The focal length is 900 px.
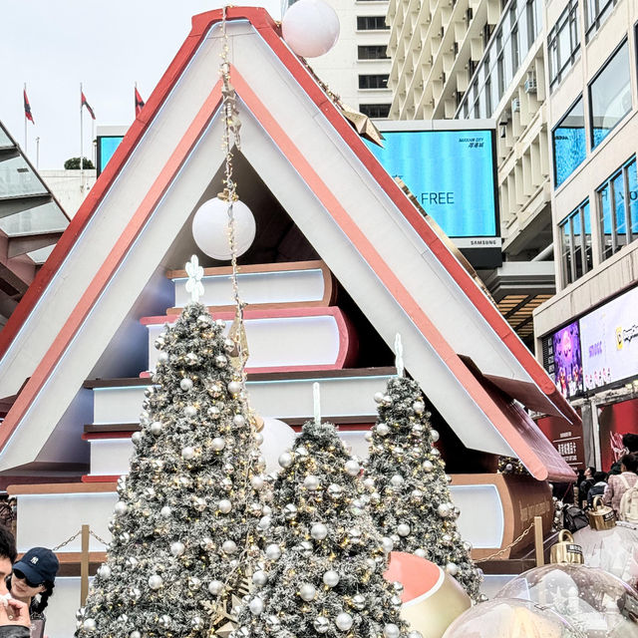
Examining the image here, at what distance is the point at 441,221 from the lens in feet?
65.9

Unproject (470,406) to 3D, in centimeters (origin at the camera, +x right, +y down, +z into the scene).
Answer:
(105, 61, 626)

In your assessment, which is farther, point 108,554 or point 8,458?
point 8,458

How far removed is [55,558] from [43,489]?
2.07m

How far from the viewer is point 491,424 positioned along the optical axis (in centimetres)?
616

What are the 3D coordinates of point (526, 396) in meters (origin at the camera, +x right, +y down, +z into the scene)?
(1.55, 0.58, 6.69)

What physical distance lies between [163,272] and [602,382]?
15.3 meters

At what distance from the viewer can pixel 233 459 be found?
4.62 meters

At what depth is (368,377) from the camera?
645 cm

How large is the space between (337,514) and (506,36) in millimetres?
31497

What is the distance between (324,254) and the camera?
660 centimetres

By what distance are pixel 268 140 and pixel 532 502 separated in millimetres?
3566

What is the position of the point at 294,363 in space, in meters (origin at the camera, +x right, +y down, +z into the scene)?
(-0.18, 0.33, 6.72)

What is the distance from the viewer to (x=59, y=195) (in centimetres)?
3134

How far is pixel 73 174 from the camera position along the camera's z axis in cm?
3194

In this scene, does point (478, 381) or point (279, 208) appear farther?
point (279, 208)

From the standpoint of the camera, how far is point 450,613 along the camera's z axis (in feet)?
12.5

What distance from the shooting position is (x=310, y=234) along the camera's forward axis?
21.8 ft

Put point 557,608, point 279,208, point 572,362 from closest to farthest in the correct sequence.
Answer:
point 557,608 < point 279,208 < point 572,362

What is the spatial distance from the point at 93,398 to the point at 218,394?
8.40ft

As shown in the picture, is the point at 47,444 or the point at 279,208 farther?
the point at 279,208

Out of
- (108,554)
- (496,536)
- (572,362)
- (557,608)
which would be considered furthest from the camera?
(572,362)

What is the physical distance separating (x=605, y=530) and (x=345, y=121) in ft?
12.9
